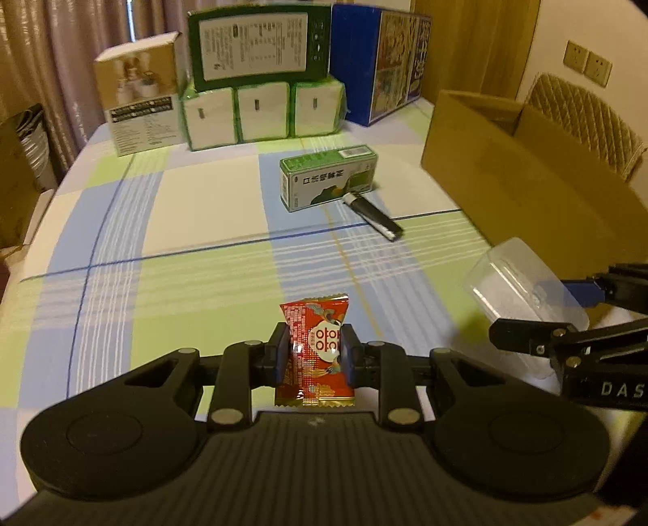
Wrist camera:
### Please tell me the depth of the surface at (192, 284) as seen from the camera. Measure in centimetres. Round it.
Approximately 28 centimetres.

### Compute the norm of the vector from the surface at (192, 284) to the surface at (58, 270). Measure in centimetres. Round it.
Approximately 20 centimetres.

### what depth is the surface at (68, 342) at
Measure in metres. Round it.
Approximately 0.22 metres.

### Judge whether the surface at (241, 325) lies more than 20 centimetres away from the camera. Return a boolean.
True

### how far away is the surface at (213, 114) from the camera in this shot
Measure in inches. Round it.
Approximately 16 inches.

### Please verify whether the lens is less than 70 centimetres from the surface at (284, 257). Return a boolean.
True

